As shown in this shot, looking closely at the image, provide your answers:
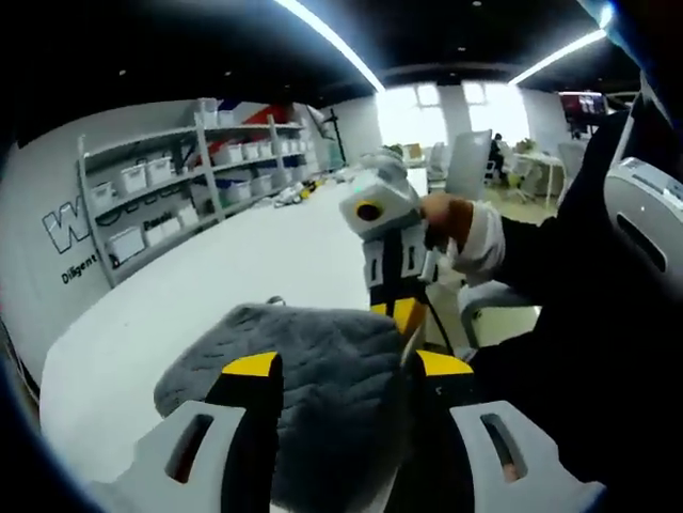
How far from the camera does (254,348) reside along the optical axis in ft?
0.595

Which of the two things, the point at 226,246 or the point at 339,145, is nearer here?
the point at 226,246

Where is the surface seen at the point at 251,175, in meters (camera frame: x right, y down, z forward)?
(-1.815, -1.524, 3.899)

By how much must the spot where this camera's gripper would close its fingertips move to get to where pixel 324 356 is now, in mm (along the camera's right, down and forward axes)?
(-12, 22, 27)

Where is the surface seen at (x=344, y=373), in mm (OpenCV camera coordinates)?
(-1, 80, 138)

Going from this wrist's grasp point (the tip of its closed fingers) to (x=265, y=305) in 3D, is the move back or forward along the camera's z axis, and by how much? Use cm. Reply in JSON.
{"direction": "forward", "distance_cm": 10.7}

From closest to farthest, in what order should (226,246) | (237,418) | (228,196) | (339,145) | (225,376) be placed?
(237,418), (225,376), (226,246), (339,145), (228,196)

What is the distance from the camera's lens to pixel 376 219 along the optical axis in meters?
0.234

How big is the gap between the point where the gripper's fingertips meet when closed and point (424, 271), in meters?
0.125

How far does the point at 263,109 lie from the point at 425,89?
156.87 inches

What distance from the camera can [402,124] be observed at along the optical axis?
5.002 metres

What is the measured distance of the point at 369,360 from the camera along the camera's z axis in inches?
5.65

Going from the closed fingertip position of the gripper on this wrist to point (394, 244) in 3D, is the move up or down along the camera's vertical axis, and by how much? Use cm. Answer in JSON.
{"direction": "up", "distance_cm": 6.3}

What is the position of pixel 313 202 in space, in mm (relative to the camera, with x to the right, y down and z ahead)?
(-161, -260, 1093)

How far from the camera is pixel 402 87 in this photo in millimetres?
4526

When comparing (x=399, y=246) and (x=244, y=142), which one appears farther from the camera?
(x=244, y=142)

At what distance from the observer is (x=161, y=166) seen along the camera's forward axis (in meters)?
1.660

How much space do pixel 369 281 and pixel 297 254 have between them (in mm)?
291

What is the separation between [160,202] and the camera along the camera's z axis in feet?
7.247

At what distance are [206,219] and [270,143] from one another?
188.4cm

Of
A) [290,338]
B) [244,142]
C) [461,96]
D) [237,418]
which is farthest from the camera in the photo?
[461,96]

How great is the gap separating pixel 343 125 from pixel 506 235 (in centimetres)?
631.8

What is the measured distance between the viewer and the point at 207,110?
6.980 feet

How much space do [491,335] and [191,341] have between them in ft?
4.505

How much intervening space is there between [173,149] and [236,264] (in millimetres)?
3199

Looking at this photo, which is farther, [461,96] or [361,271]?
[461,96]

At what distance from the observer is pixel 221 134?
2.633 m
